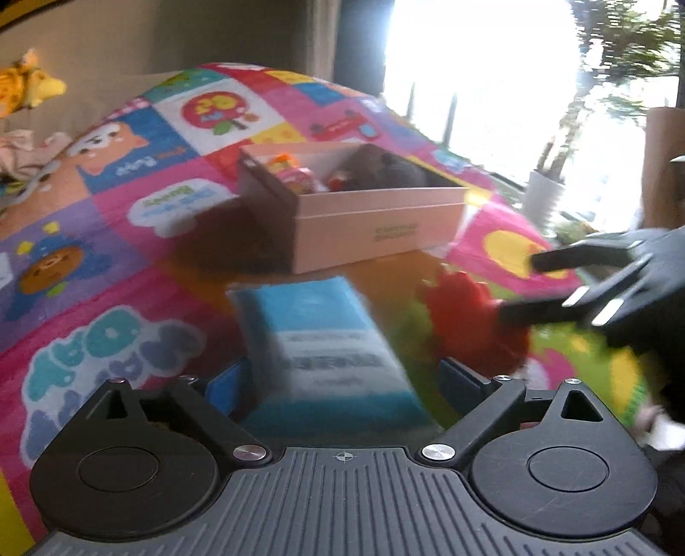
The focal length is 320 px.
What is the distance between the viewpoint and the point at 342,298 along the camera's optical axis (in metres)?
0.173

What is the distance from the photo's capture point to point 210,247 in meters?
0.280

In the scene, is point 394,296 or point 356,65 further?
point 356,65

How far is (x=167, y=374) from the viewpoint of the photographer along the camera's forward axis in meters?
0.162

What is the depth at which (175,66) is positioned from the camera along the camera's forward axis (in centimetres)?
99.8

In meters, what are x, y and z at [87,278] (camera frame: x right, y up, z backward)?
(-0.228, 0.004, -0.217)

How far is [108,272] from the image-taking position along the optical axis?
0.229 metres

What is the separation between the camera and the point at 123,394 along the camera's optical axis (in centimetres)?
7.6

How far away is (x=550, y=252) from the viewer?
21.6 centimetres

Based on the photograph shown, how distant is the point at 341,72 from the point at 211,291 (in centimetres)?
120.1

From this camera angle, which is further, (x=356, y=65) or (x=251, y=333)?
(x=356, y=65)

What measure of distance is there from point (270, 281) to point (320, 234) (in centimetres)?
5.4

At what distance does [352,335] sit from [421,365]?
70mm

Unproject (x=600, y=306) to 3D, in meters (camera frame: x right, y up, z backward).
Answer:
(0.118, -0.011, -0.113)

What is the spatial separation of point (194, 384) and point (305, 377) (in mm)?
48

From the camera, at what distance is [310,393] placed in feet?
0.399

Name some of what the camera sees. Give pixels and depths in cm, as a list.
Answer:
- white plant pot [544,193]: 155.1 cm
- open pink box [377,223]: 27.3 cm

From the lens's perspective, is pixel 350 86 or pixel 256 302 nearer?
pixel 256 302
